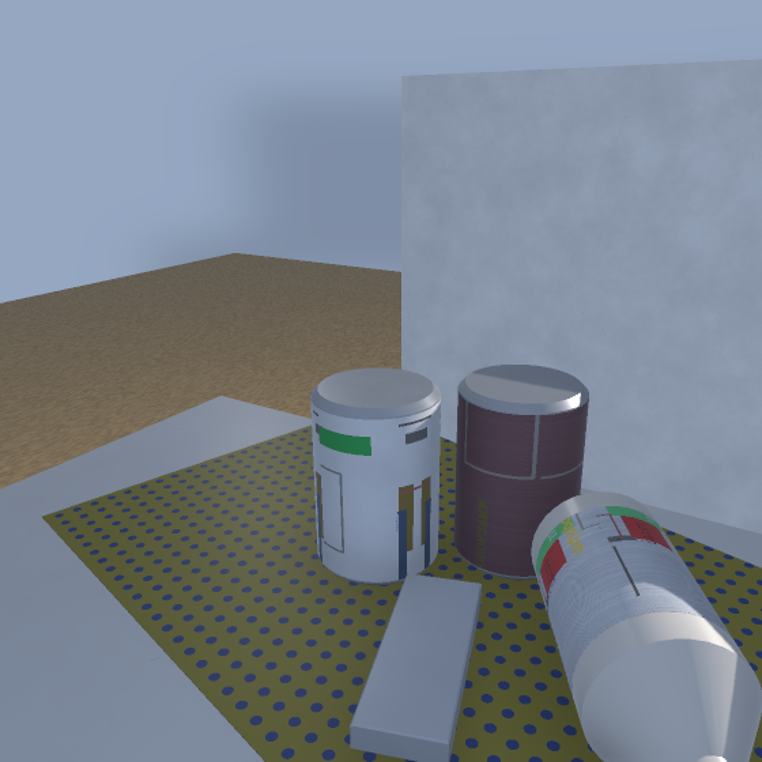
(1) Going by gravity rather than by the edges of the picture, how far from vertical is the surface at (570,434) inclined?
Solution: roughly 0 deg
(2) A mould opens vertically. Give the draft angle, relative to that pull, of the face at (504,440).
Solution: roughly 0 deg
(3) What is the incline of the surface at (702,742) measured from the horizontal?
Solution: roughly 34 deg
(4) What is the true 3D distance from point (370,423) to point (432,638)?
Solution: roughly 111 mm
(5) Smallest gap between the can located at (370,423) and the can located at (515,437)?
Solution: roughly 10 mm
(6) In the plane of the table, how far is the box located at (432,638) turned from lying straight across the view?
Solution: roughly 76 deg
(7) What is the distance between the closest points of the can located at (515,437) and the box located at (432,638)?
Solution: roughly 25 mm
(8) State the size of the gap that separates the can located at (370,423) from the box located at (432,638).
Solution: roughly 7 mm
